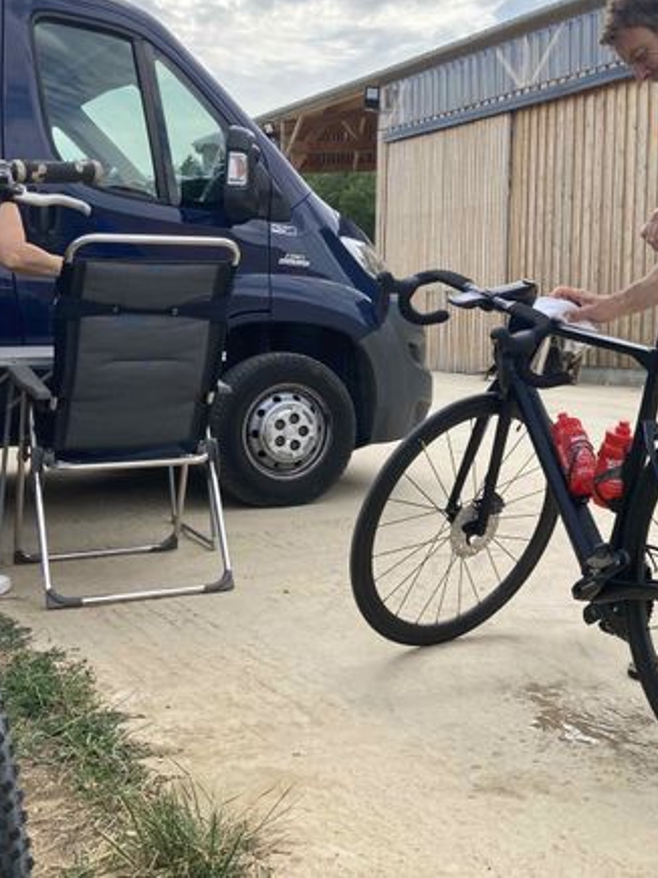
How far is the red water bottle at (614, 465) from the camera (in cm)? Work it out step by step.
Edge pixels: (620, 420), (604, 508)
Physical size ≈ 21.0 cm
Size in pixels = √((620 − 604)² + (508 − 420)²) = 89 px
Focal length ≈ 1130 px
Depth = focal length × physical size / size in pixels = 1130 × 21.0 / 89 = 266.6 cm
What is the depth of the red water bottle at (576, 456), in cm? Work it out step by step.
Edge pixels: (561, 412), (590, 498)
Physical size ≈ 22.1 cm
Size in pixels = √((590 − 561)² + (498 − 412)²) = 91 px
Depth = focal length × physical size / size in pixels = 1130 × 22.1 / 91 = 274.4 cm
